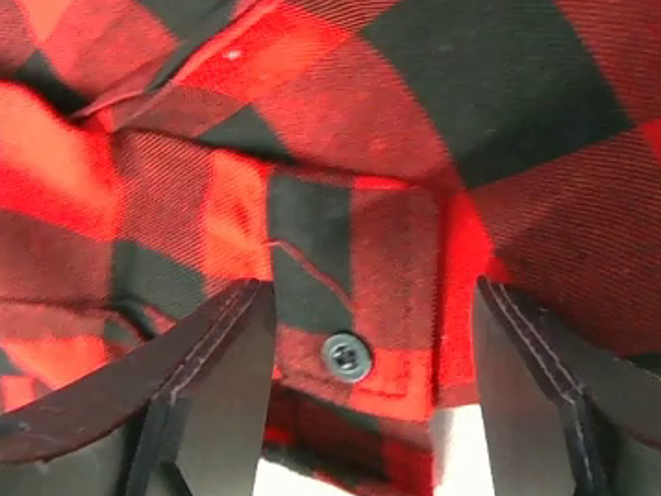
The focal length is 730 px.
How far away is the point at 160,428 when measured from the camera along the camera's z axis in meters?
0.080

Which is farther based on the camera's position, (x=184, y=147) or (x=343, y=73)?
(x=184, y=147)

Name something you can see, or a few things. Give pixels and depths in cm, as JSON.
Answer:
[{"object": "buttoned cuff", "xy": [350, 352], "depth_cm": 16.6}]

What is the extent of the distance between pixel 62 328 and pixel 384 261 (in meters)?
0.104

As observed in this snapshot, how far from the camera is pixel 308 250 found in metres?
0.163

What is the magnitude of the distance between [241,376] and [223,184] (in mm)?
64

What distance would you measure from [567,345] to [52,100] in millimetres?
157

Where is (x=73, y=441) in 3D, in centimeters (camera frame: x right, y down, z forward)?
(-2.4, 1.8, 7.0)

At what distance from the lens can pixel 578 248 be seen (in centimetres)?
12.9

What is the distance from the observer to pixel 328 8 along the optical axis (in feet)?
0.435

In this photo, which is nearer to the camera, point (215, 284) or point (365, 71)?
point (365, 71)

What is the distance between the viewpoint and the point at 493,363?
0.418ft

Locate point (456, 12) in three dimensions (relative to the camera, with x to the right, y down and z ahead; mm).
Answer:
(21, -40, 120)

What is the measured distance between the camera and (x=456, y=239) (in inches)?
5.80

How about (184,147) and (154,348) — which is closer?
(154,348)

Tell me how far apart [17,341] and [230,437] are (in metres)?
0.127

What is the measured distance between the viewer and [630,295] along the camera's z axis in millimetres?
126

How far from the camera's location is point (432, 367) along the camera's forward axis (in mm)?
160
